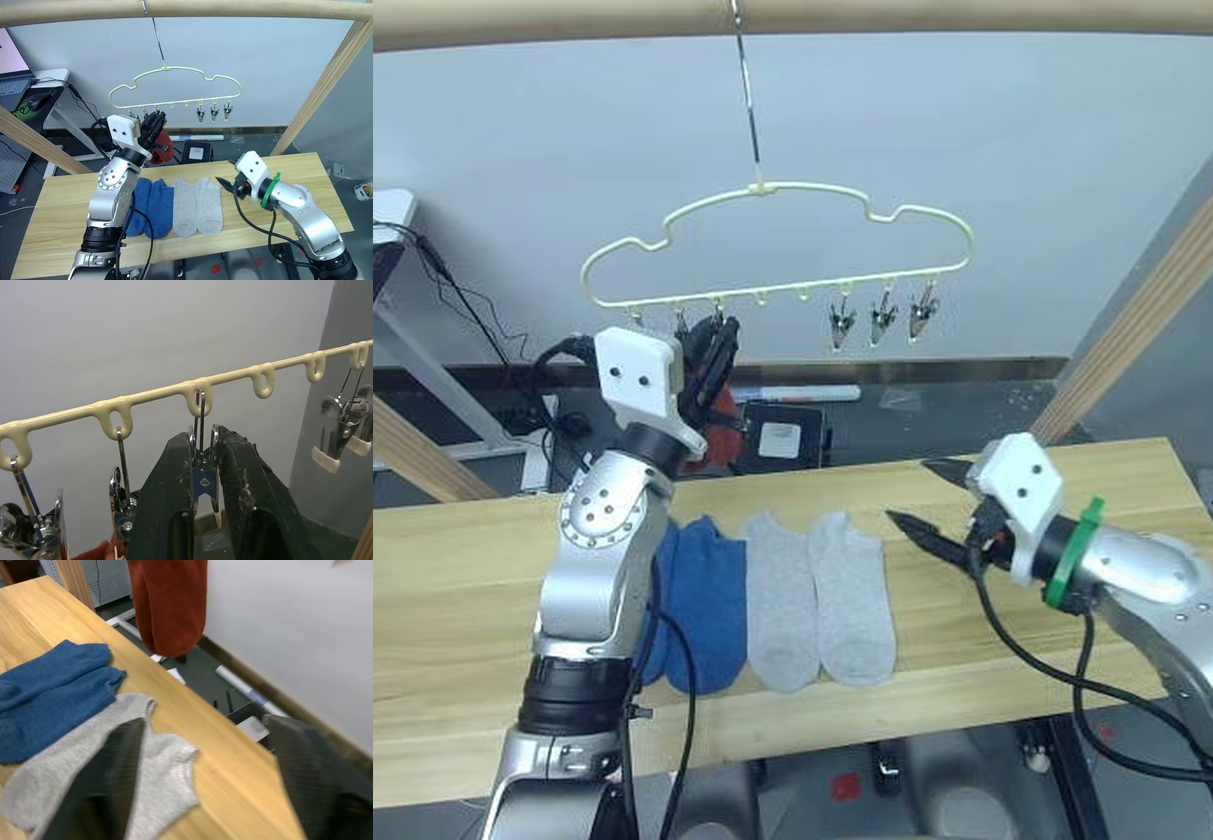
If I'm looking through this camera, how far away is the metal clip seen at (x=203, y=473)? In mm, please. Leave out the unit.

101

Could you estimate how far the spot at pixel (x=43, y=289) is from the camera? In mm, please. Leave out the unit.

537

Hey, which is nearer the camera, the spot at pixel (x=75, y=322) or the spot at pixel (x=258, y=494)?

spot at pixel (x=258, y=494)

